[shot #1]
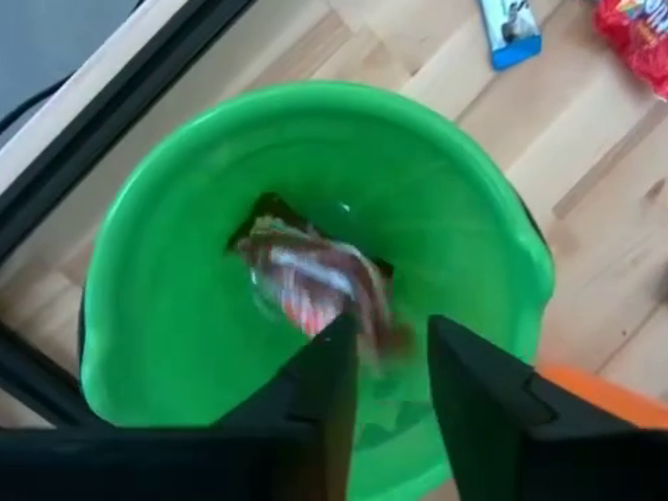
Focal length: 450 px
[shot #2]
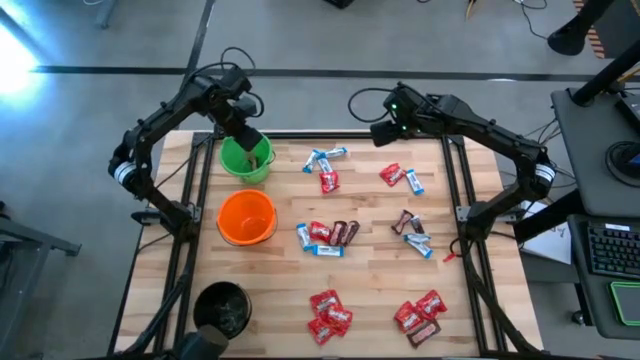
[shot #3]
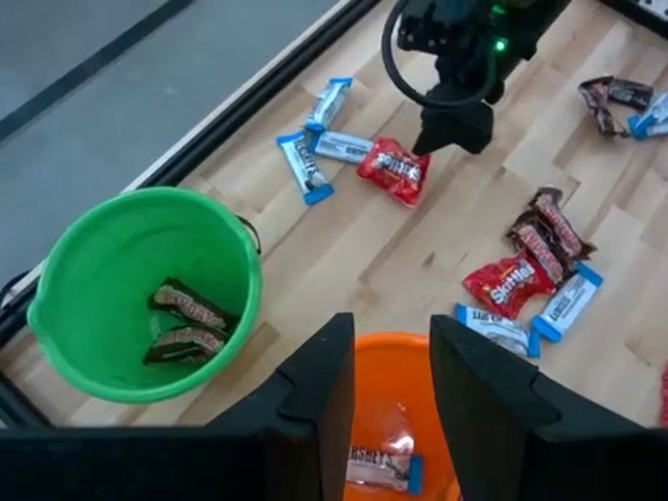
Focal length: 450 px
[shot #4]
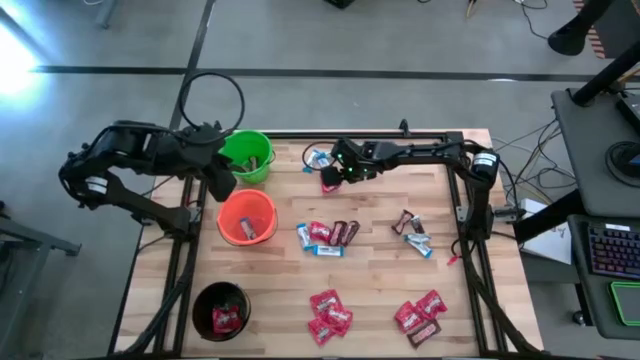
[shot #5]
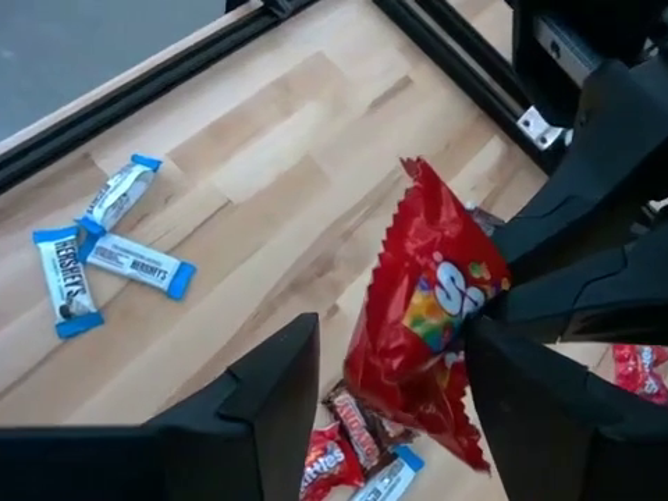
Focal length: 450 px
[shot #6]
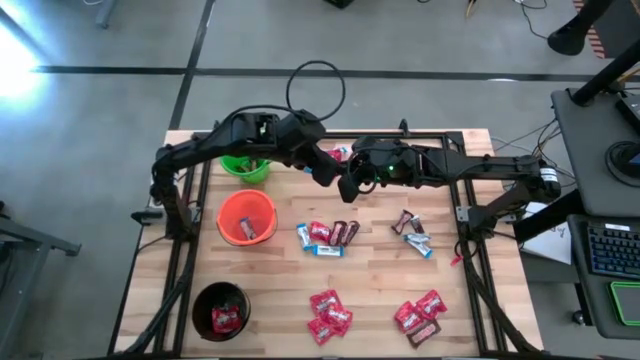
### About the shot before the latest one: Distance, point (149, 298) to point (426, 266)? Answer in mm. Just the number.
361

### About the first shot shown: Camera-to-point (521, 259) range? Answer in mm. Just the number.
164

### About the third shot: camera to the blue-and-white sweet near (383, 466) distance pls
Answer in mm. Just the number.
405

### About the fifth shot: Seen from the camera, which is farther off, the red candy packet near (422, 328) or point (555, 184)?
point (555, 184)

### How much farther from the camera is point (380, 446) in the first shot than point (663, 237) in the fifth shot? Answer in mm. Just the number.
97

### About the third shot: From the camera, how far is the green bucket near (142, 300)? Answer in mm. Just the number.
451

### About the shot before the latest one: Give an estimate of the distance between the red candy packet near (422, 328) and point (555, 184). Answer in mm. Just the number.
58

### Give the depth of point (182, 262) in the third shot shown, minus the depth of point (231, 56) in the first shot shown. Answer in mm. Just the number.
177

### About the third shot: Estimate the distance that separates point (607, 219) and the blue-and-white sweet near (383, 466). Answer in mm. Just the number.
375

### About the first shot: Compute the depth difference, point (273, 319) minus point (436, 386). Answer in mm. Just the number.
186

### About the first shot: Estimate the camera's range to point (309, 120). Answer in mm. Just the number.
167

